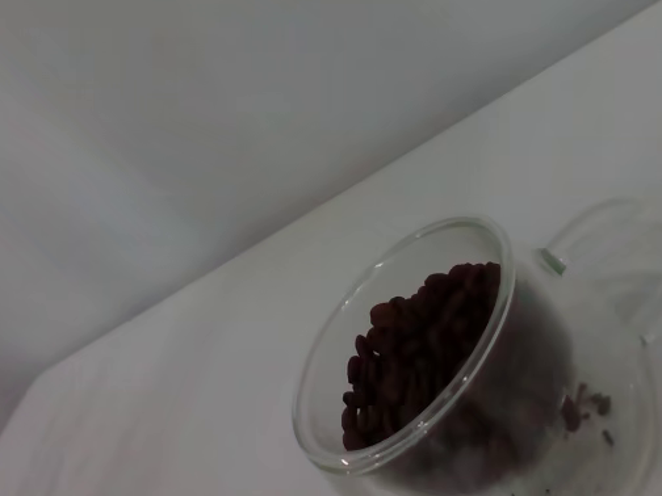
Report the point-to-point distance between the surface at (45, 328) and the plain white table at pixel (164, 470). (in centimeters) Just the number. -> 36.1
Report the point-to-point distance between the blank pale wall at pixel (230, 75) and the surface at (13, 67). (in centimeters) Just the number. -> 15.2
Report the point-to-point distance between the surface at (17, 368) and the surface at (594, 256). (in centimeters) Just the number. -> 71.6
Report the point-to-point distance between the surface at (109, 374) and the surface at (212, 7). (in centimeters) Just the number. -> 35.0
